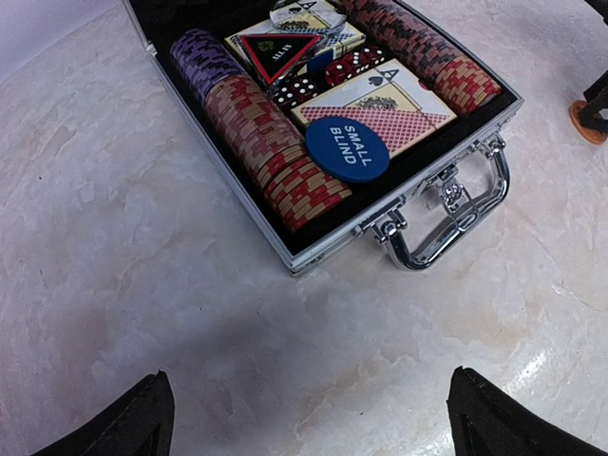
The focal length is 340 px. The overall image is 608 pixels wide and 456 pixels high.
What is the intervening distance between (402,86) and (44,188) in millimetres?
291

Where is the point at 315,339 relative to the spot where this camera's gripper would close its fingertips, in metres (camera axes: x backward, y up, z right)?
(-0.085, -0.011, 0.005)

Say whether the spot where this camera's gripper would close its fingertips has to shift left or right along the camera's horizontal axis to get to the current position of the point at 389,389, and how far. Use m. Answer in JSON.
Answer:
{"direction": "right", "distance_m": 0.045}

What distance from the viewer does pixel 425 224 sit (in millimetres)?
199

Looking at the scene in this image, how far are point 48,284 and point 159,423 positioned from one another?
7.15 inches

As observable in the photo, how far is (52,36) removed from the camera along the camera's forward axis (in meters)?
0.31

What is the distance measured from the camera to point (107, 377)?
172 millimetres

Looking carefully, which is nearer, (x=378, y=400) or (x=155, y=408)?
(x=155, y=408)

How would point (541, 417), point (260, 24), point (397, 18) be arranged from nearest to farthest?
point (541, 417) < point (397, 18) < point (260, 24)

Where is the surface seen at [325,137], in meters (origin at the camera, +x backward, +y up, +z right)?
(-0.179, 0.050, 0.011)

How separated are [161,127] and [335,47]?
0.474 feet

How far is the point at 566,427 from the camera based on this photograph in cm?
14.8

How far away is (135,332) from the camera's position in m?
0.18

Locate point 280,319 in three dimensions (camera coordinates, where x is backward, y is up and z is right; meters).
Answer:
(-0.184, -0.051, -0.014)

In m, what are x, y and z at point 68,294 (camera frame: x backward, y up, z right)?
(-0.191, -0.046, -0.164)

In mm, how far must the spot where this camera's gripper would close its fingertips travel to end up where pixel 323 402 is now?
86

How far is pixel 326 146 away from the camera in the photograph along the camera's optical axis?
0.18 m

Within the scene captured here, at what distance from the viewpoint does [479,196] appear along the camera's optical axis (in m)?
0.20

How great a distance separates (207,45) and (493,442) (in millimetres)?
258

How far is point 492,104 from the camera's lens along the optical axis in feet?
0.63

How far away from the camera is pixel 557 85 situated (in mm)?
245

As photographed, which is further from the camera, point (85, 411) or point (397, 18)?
point (397, 18)

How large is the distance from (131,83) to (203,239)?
17.4 centimetres

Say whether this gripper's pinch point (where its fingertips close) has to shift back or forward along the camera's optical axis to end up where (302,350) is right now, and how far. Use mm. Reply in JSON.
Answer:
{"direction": "forward", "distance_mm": 84}

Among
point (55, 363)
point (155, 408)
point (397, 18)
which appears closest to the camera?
point (155, 408)

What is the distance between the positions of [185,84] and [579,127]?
1.098ft
